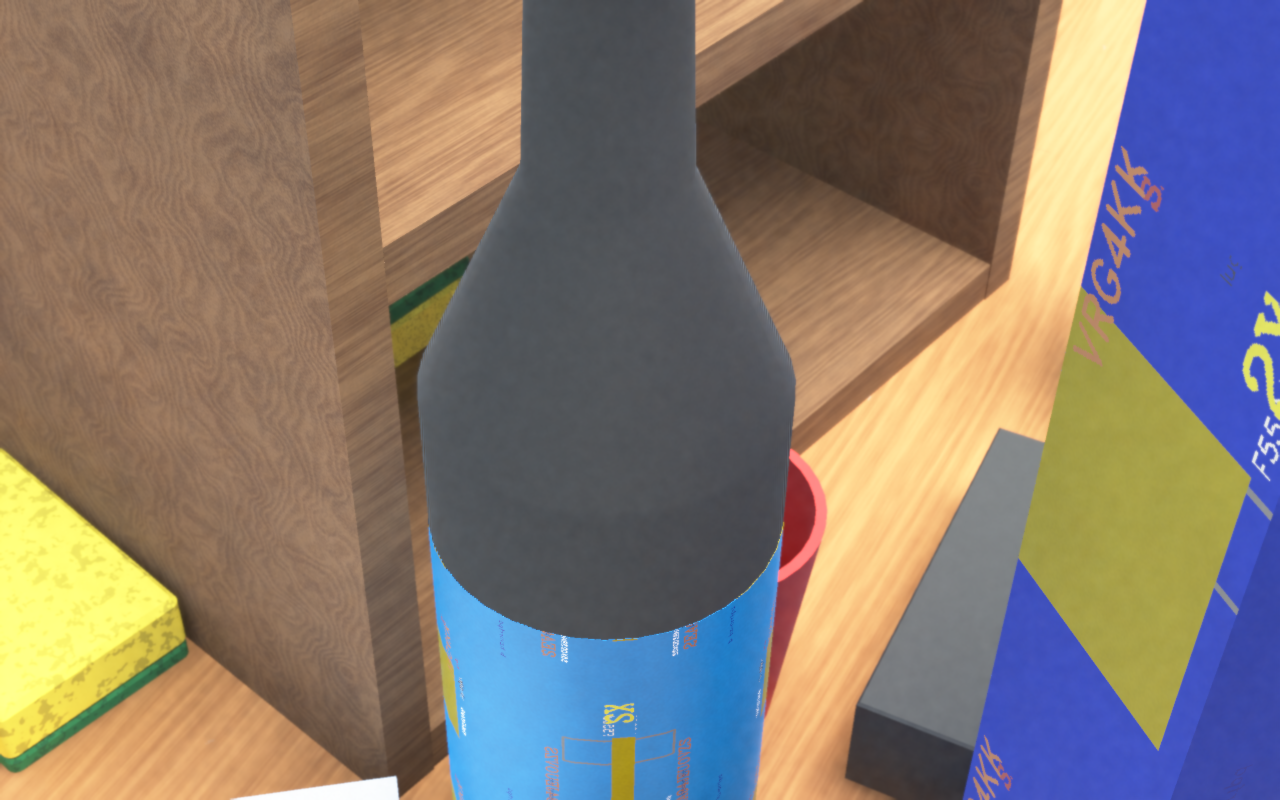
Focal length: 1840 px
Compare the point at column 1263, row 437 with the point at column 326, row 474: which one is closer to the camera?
the point at column 1263, row 437

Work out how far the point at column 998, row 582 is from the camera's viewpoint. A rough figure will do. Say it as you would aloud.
five hundred thirty-three millimetres

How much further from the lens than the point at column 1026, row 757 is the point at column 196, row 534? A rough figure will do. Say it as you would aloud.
one hundred thirty-eight millimetres

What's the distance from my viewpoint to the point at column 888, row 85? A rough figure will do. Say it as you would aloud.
six hundred sixty-one millimetres

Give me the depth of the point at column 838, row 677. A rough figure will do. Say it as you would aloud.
five hundred fifty-one millimetres

